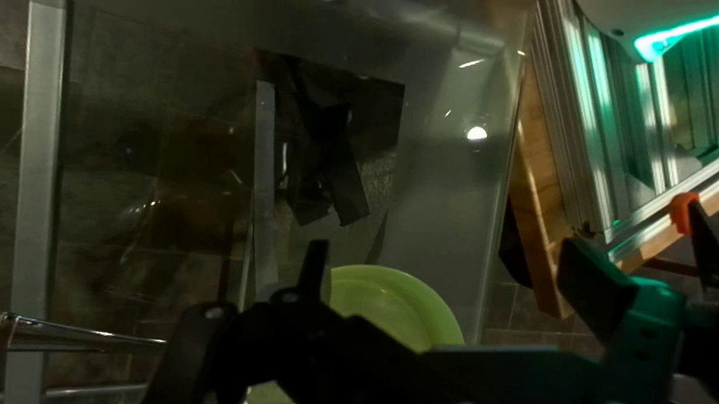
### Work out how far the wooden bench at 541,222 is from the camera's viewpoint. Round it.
Roughly 0.39 m.

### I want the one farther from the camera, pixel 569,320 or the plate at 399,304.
Pixel 569,320.

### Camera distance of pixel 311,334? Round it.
Roughly 0.10 m.

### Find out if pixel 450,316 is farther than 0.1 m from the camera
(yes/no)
Yes.

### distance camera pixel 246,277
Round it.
Roughly 0.97 m.

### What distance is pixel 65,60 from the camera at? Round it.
Roughly 0.22 m.

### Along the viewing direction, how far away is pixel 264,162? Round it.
Roughly 0.88 m.

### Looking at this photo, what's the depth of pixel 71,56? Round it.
Roughly 0.22 m.

